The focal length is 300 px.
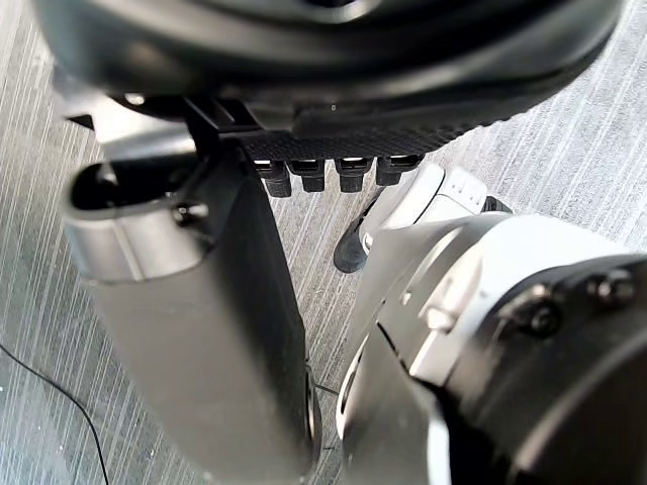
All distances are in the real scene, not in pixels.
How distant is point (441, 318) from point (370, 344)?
0.038 metres

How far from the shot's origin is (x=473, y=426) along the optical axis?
0.061m

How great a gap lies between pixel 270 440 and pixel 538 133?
65.6 centimetres

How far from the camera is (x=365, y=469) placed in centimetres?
7.9

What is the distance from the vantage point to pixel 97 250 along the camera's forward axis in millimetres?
41

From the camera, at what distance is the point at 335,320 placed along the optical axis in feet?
2.069

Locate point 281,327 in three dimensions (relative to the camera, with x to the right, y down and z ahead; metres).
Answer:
(-0.010, 0.018, 0.066)

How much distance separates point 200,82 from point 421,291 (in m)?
0.081

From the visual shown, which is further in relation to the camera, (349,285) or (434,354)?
(349,285)

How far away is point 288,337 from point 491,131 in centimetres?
61.3

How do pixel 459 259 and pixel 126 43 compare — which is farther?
pixel 459 259

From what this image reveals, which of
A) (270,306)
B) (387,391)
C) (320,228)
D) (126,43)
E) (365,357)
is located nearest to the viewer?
(126,43)

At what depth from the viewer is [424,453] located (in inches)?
2.37

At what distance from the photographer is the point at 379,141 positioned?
0.255ft

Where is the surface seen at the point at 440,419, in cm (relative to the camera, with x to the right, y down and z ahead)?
(2.2, 3.5, 6.2)

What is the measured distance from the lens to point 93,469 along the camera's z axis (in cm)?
75.9

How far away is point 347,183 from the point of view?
131mm

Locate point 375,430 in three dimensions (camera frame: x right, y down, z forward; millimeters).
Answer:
(12, 49, 81)

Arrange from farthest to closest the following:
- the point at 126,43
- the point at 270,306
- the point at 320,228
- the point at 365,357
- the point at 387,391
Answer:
the point at 320,228 > the point at 365,357 > the point at 387,391 > the point at 270,306 > the point at 126,43

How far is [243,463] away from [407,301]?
6.5 cm

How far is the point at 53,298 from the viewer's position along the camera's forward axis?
0.736m

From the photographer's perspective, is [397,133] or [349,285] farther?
[349,285]

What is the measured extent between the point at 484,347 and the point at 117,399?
0.923 m
